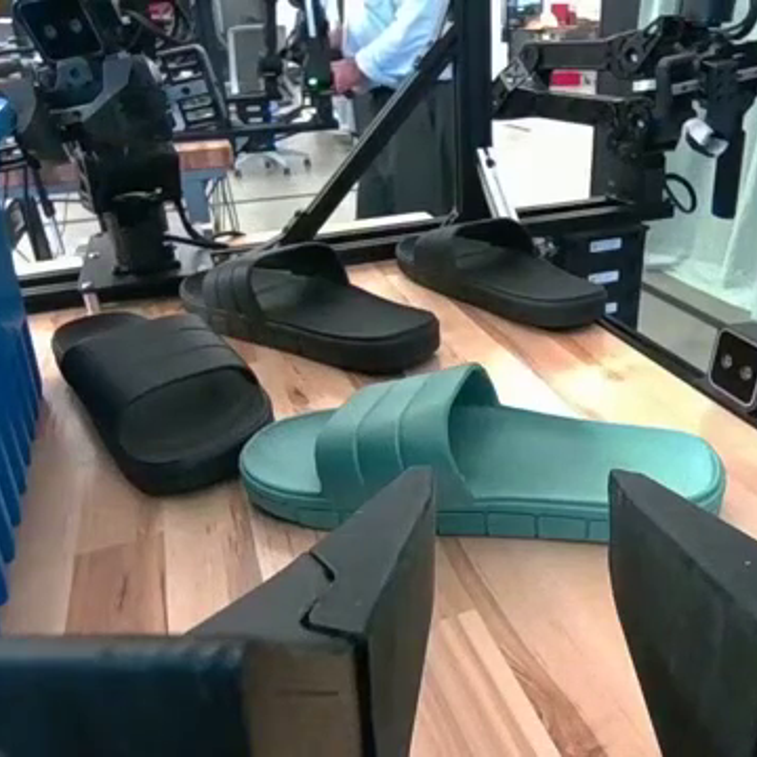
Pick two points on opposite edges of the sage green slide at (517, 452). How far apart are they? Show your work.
True span ≈ 26.2 cm
Opposite edges: (249, 442), (720, 461)
Apparent span = √((720 − 249)² + (461 − 442)²) = 471 px
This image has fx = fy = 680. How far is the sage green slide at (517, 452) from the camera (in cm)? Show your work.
Depth = focal length × true span / apparent span = 680 × 26.2 / 471 = 37.8 cm
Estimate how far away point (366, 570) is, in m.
0.07
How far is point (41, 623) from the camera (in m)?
0.31
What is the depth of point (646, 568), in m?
0.09
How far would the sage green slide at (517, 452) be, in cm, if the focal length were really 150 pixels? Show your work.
Depth = focal length × true span / apparent span = 150 × 26.2 / 471 = 8.3 cm
